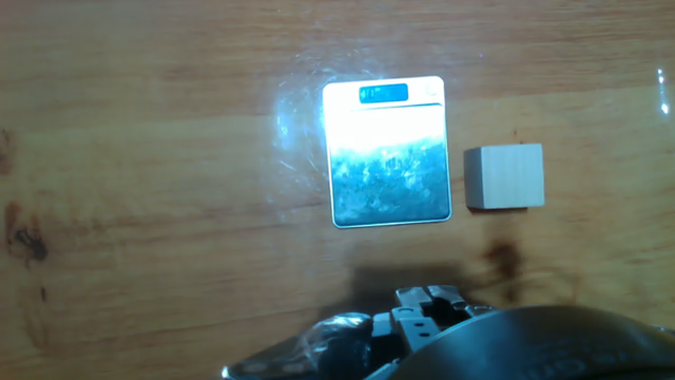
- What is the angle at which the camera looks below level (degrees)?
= 89
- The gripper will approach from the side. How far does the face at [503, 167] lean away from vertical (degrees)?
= 89
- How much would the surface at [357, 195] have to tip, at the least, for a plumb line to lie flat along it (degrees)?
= 88
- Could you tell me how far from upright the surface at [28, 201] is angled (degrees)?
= 90
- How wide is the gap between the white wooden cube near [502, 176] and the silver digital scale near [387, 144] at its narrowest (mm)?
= 13
